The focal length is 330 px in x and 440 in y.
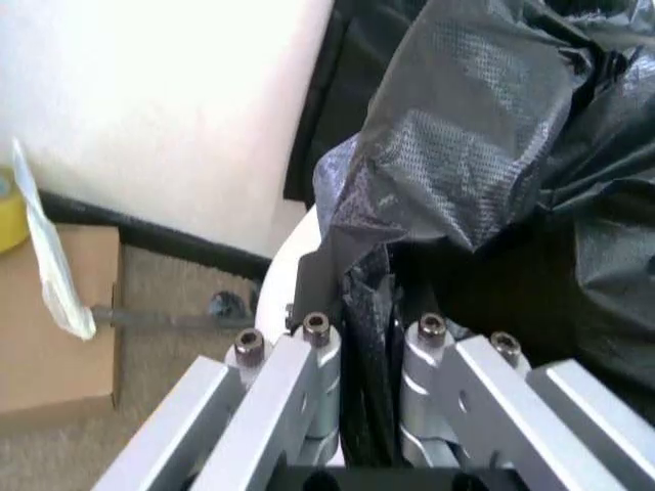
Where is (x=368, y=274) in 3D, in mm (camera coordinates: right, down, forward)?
(12, 6, 99)

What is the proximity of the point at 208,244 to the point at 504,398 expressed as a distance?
21.17 inches

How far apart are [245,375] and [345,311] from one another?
3.1 cm

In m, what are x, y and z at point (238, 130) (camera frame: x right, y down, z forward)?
(-0.112, -0.112, 0.420)

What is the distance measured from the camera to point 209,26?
1.128 ft

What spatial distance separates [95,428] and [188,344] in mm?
137

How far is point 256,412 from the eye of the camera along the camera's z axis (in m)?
0.062

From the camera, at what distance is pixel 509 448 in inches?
2.35

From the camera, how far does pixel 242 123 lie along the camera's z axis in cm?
41.3

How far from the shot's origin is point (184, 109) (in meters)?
0.400

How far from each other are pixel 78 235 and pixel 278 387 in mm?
518

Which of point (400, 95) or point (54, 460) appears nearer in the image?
point (400, 95)

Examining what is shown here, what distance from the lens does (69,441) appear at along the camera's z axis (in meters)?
0.400

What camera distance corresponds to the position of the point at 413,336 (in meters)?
0.085

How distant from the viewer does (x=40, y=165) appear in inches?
17.47

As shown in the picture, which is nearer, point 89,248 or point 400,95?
point 400,95

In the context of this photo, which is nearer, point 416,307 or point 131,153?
point 416,307
